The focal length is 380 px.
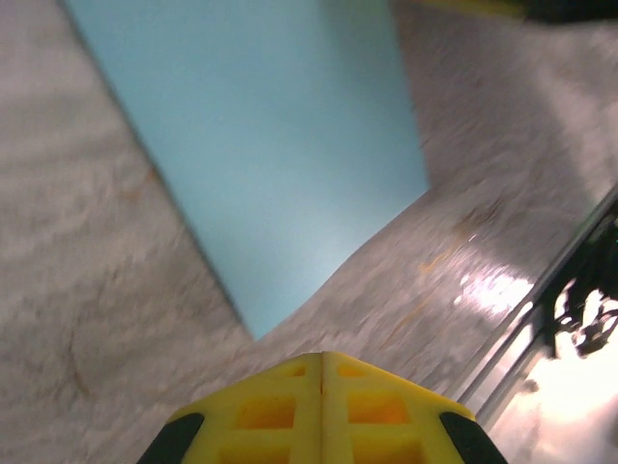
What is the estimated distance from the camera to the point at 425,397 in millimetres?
68

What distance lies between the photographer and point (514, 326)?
253mm

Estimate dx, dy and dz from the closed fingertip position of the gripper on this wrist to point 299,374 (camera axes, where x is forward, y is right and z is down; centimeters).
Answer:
(-1.2, -0.4, -0.5)

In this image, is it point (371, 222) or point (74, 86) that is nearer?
point (74, 86)

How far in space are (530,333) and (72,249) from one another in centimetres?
29.3

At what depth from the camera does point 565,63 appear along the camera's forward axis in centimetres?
22.7

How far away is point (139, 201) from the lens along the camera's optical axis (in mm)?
95

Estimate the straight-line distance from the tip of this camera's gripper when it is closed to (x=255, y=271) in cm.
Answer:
4.0

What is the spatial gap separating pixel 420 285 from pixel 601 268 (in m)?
0.221

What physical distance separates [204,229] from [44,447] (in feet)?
0.214

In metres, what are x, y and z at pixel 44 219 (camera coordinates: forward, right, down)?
(0.083, -0.060, -0.003)

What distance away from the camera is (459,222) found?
0.613 ft

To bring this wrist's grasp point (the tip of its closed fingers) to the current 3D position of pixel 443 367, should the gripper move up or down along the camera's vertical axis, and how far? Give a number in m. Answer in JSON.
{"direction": "down", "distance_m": 0.038}

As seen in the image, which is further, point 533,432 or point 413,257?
point 533,432

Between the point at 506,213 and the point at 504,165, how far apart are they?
2.9 cm

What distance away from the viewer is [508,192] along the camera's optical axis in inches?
8.36

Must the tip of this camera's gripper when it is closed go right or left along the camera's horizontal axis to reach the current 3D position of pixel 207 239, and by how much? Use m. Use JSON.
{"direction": "left", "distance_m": 0.032}

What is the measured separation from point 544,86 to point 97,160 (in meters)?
0.234

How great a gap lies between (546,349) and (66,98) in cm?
34.0

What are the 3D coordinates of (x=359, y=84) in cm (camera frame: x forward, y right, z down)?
(13.1, 1.6, -5.1)

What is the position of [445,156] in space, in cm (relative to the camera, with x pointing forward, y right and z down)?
(17.0, 5.9, -3.4)

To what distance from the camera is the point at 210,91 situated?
3.94 inches

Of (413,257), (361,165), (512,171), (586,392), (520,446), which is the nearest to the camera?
(361,165)

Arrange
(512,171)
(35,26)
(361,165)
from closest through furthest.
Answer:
(35,26)
(361,165)
(512,171)

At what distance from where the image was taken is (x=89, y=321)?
92 mm

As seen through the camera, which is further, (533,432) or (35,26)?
(533,432)

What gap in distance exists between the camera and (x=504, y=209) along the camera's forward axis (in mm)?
214
